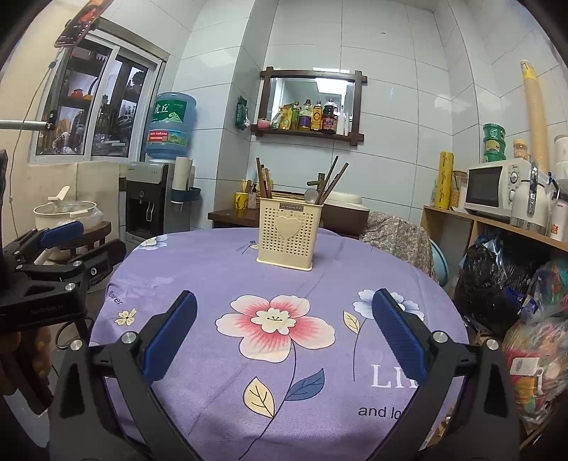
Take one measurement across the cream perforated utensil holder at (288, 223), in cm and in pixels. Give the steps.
Actual size: about 12.9 cm
Edge pixels: (259, 228), (315, 237)
Apparent size = sqrt((315 - 259)^2 + (237 - 228)^2) = 57 px
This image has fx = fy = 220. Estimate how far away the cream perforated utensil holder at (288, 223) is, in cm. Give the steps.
Distance = focal length * actual size / apparent size = 220 * 12.9 / 57 = 49.8 cm
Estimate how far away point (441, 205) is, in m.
1.071
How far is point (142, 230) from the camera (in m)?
1.046
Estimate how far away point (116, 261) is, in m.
0.127
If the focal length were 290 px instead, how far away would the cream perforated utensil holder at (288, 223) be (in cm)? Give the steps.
Distance = focal length * actual size / apparent size = 290 * 12.9 / 57 = 65.6 cm
